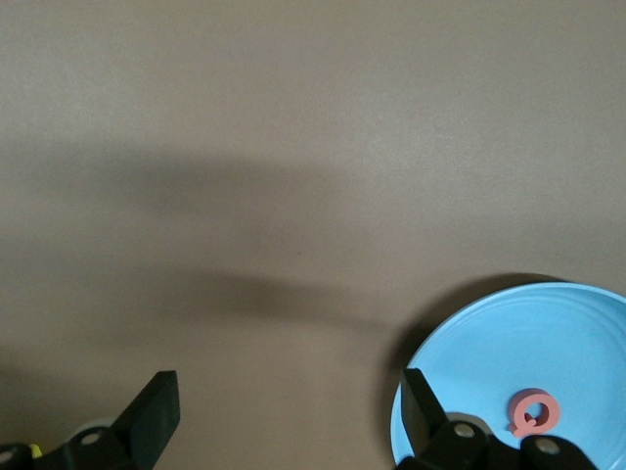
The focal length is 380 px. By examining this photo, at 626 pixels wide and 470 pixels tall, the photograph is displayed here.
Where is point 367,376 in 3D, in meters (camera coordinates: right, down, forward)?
(0.037, 0.099, 0.268)

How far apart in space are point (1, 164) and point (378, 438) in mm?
318

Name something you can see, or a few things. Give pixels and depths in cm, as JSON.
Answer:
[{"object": "blue plate", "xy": [489, 352], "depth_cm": 25.9}]

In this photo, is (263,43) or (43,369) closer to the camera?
(263,43)

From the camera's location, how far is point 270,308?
0.852 ft

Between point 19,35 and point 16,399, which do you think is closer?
point 19,35

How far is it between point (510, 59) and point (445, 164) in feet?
0.24

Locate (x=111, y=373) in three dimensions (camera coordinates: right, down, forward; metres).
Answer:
(-0.145, 0.098, 0.268)

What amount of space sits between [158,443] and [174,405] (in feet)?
0.05

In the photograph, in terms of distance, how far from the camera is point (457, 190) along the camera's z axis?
0.24m

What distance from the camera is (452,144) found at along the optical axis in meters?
0.24

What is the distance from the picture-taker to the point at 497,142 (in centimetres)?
23.9

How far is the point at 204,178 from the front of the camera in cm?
24.4

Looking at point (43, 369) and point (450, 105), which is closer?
point (450, 105)

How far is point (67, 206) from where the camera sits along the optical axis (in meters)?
0.25

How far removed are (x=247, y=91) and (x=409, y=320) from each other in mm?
184

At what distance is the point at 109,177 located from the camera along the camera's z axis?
0.24m

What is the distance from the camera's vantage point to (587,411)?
268 millimetres
